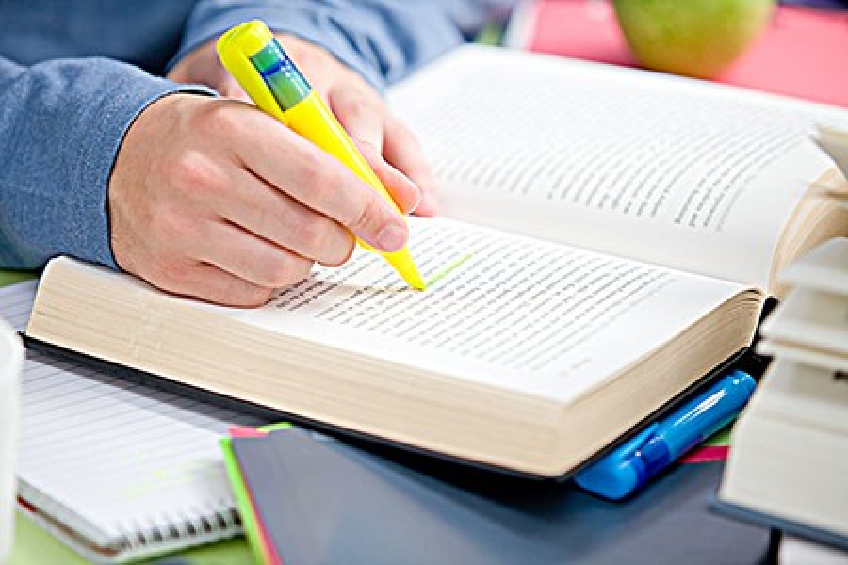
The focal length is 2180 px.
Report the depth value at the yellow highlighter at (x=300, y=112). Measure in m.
0.730

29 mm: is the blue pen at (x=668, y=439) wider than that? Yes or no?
no

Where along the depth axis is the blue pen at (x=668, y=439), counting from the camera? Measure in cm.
69.7

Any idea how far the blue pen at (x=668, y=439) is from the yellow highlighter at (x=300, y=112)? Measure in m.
0.164

